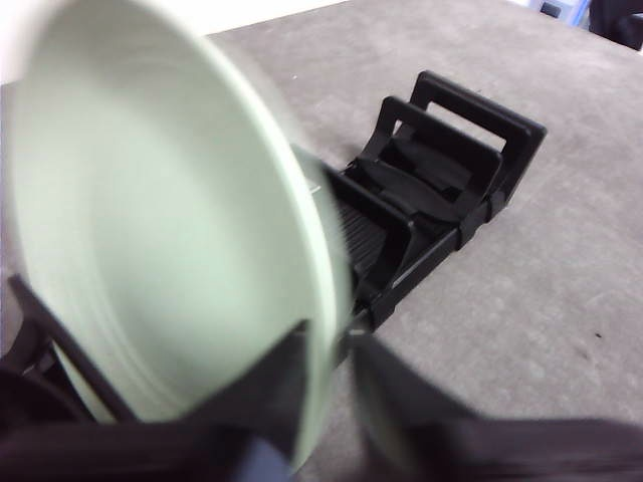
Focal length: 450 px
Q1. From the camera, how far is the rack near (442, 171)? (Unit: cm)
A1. Close to 37.5 centimeters.

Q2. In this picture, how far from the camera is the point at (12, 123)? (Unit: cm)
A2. 18.7 centimeters, roughly.

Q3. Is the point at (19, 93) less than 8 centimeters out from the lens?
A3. No.

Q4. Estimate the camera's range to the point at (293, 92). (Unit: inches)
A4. About 19.7 inches.

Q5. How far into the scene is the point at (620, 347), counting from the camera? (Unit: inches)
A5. Looks like 12.3 inches.

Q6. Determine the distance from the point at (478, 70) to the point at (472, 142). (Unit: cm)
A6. Around 31.9 centimeters.

